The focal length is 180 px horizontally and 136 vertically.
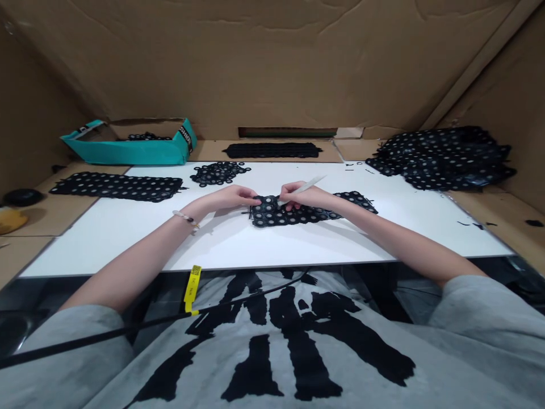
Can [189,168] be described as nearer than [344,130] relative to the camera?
Yes

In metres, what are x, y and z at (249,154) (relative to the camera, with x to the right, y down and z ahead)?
(-0.073, -0.212, 0.580)

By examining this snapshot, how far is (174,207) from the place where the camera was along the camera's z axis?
430 millimetres

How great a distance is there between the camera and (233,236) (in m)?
0.359

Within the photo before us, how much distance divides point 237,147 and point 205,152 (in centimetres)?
10.8

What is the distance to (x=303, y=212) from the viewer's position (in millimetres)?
412

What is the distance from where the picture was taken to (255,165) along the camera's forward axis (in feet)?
1.820

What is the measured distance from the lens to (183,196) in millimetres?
451

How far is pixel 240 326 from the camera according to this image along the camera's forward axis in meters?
0.245

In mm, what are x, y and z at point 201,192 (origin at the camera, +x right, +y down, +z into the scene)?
(-181, -41, 466)

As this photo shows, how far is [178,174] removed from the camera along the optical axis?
51.1 cm

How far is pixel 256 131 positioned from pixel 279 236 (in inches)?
21.38

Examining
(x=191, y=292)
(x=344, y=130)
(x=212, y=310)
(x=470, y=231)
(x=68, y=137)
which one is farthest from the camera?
(x=344, y=130)

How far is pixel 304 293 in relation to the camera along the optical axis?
31.4 centimetres

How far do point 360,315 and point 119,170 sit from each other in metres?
0.692

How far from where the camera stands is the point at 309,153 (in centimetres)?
60.7

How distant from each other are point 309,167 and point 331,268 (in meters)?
0.378

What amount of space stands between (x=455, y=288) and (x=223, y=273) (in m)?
0.408

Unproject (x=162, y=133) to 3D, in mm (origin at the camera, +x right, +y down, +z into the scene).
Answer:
(-371, -320, 610)

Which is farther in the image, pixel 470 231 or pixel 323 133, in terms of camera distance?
pixel 323 133

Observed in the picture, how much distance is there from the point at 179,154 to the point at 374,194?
1.775ft

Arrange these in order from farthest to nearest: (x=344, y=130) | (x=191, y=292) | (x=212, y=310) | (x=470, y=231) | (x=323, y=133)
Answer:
(x=344, y=130) > (x=323, y=133) > (x=470, y=231) > (x=212, y=310) > (x=191, y=292)

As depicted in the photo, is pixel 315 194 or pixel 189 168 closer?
pixel 315 194
